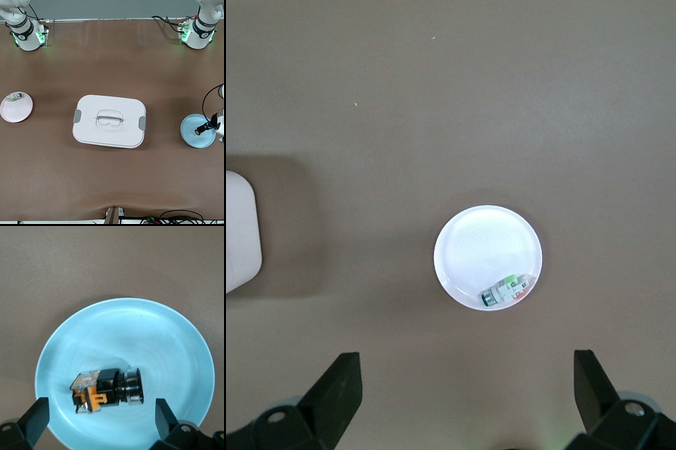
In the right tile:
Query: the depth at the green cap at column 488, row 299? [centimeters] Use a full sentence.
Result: Measured from the camera, the green cap at column 488, row 299 is 61.8 cm away.
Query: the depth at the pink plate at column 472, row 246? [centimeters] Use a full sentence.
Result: Measured from the camera, the pink plate at column 472, row 246 is 63.1 cm away.
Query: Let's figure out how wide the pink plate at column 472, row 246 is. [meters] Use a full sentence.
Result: In reality, the pink plate at column 472, row 246 is 0.187 m wide.
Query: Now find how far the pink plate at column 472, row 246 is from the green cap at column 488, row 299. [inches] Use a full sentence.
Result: The direct distance between the green cap at column 488, row 299 and the pink plate at column 472, row 246 works out to 3.8 in.
